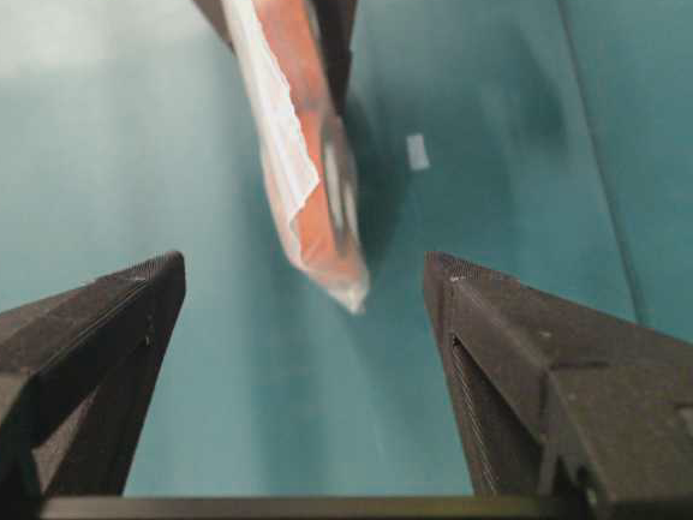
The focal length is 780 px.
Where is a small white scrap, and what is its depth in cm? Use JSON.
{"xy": [417, 151], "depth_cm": 39.9}
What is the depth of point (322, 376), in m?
0.380
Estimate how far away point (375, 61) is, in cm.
41.3
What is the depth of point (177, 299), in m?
0.160
